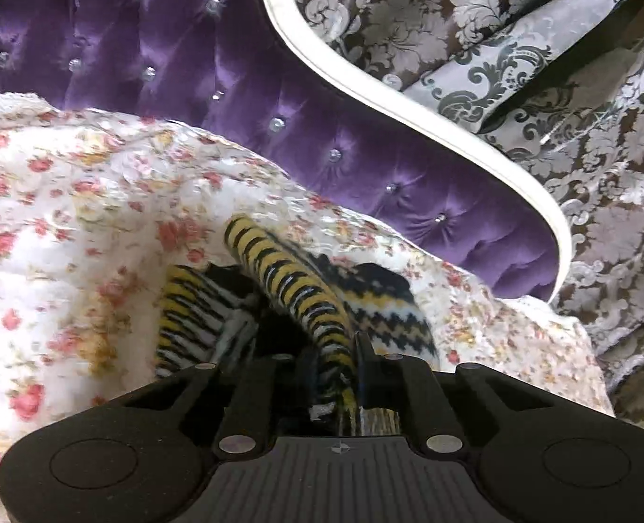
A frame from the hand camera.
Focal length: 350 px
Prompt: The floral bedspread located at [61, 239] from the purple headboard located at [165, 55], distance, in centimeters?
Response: Close to 27.1 cm.

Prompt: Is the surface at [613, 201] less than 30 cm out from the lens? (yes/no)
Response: no

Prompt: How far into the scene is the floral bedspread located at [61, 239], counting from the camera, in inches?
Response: Maybe 7.9 in.

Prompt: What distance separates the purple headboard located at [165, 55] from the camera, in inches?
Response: Roughly 13.4 in from the viewpoint.

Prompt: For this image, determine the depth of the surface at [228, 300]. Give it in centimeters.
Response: Roughly 22.4 cm.

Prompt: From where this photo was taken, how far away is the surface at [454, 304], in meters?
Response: Around 0.456 m.

